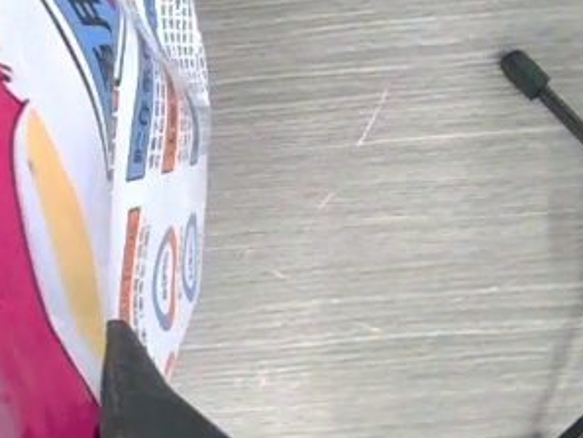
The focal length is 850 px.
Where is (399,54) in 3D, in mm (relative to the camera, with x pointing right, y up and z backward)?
(46, 74, -402)

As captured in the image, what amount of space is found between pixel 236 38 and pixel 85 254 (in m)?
0.299

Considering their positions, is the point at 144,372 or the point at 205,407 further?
the point at 205,407

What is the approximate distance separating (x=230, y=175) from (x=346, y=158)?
53 millimetres

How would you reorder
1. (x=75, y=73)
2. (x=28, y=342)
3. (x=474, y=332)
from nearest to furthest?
(x=28, y=342) < (x=75, y=73) < (x=474, y=332)

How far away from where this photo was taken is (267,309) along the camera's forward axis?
1.319ft

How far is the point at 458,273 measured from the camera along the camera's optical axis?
418 millimetres

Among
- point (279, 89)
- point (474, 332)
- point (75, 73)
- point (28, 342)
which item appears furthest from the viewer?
point (474, 332)

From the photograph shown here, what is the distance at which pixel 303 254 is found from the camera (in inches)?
15.85

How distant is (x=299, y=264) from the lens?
0.403 meters

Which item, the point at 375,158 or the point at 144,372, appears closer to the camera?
the point at 144,372

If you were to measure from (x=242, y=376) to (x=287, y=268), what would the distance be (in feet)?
0.181

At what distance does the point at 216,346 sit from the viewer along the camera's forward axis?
39.9 centimetres

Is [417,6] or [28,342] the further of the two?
[417,6]

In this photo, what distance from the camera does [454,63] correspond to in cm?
40.7

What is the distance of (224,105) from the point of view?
388 millimetres

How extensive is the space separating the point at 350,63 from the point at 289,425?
170mm

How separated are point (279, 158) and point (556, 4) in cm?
13.9

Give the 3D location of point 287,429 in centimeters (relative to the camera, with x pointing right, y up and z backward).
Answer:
(-0.3, -10.0, -41.0)

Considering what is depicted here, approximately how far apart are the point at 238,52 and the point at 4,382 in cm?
32.2

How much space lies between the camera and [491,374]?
1.401ft

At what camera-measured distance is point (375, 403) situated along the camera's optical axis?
1.369ft

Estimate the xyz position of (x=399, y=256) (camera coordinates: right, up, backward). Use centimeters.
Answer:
(4.7, -1.7, -41.2)
